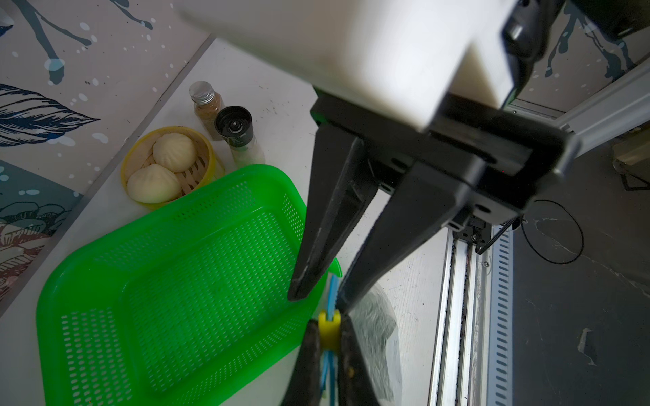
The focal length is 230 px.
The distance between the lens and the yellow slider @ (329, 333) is 9 centimetres.
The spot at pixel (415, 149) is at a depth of 8 centimetres.
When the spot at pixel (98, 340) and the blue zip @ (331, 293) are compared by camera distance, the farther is the spot at pixel (98, 340).
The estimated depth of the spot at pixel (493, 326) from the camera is 41 centimetres.
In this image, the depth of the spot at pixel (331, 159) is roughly 10 centimetres.
